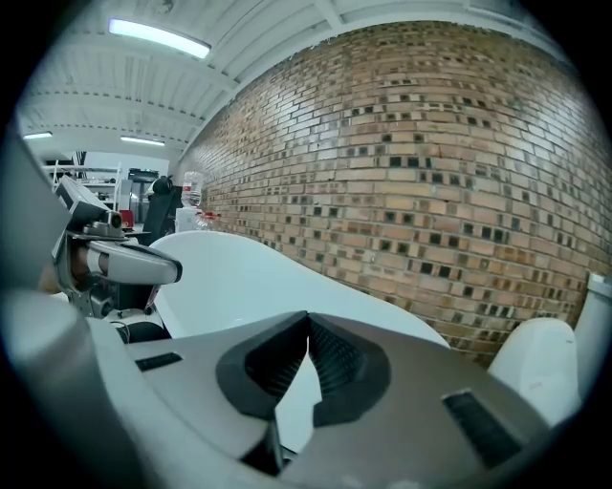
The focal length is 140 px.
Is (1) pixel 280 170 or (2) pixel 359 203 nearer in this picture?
(2) pixel 359 203

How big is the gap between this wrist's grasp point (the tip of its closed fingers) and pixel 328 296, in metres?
0.588

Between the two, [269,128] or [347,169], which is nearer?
[347,169]

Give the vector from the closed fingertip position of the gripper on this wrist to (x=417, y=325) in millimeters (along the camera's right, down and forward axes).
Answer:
(397, 240, 286)

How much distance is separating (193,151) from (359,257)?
3654 mm

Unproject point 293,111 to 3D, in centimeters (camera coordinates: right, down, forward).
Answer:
(-9.1, -88.3, 77.4)

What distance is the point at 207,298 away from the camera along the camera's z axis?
0.705 m

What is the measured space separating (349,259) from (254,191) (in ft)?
2.713

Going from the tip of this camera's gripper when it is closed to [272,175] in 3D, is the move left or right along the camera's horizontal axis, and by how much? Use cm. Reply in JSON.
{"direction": "left", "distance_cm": 22.3}

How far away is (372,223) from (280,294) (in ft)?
1.971

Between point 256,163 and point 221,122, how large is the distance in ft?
4.519

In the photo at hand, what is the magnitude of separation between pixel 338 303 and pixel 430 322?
1.353 ft

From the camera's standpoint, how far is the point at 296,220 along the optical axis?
80.1cm

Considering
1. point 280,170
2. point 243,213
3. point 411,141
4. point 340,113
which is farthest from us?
point 243,213

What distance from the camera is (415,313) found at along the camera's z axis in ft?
1.584

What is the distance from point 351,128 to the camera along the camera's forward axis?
1.915 feet

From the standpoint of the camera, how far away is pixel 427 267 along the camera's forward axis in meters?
0.459

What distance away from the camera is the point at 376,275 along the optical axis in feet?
1.898

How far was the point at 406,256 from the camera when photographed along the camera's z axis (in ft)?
1.657

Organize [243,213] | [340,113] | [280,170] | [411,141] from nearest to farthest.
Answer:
[411,141] → [340,113] → [280,170] → [243,213]

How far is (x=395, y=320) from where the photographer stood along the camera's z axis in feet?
1.513

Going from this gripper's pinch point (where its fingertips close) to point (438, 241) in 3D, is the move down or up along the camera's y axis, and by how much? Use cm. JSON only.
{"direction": "up", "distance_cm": 5.6}

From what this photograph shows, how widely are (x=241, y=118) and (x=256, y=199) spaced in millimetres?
1024

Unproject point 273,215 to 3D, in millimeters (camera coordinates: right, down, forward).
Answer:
(-209, -171, 906)

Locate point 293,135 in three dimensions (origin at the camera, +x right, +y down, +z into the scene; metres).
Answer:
(-0.085, -0.672, 0.784)

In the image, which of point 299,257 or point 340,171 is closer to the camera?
point 340,171

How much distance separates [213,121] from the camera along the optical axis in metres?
1.662
